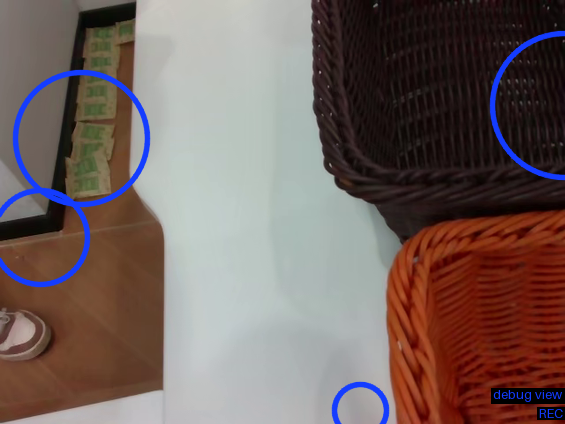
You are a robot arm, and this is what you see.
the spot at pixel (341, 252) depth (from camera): 322 mm
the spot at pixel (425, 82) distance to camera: 381 mm
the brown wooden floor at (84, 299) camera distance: 1205 mm
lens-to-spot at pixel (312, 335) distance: 296 mm
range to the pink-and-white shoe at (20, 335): 1138 mm
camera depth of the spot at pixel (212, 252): 333 mm
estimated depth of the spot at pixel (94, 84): 1594 mm
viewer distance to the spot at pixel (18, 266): 1270 mm
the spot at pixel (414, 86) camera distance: 381 mm
